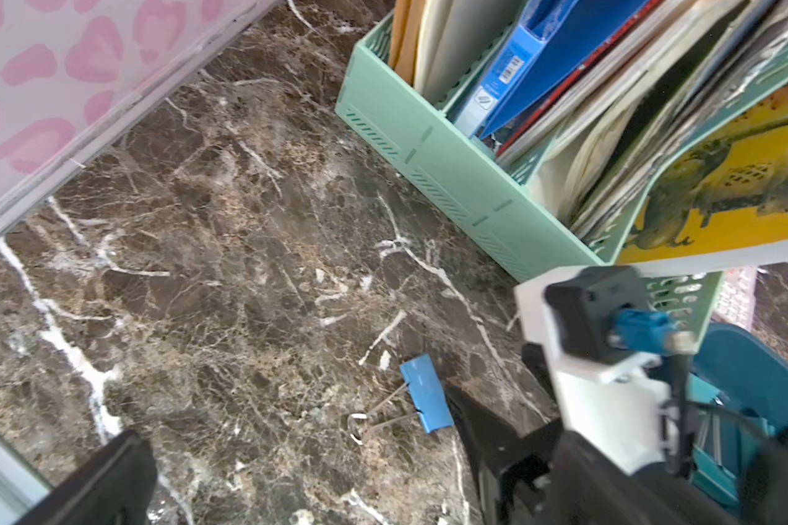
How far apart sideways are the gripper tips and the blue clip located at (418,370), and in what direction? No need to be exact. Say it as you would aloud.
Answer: five centimetres right
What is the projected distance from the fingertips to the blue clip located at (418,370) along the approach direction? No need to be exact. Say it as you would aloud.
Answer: eighteen centimetres
